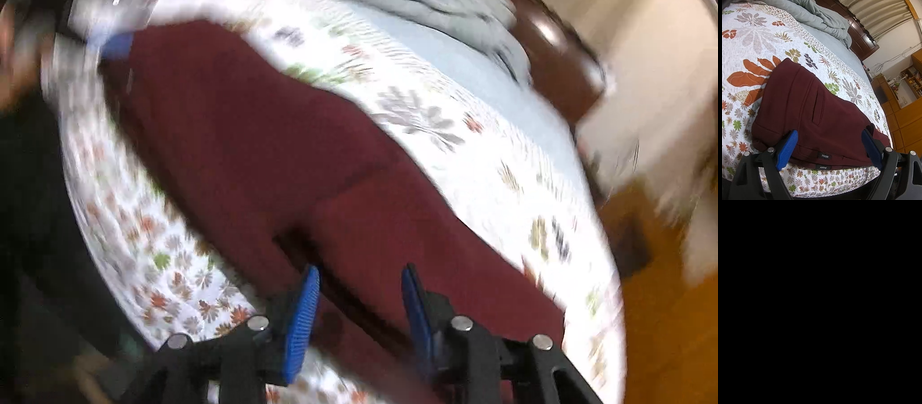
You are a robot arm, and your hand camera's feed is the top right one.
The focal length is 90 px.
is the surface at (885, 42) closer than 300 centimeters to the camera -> yes
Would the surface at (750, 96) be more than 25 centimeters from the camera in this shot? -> no
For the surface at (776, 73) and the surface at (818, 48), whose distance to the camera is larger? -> the surface at (818, 48)
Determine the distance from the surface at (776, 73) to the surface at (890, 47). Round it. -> 252 centimeters
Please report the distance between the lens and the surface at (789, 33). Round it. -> 33 centimeters
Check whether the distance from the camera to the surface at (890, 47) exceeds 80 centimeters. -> yes
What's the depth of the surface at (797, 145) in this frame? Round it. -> 12 centimeters
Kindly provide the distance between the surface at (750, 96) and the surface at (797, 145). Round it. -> 10 centimeters
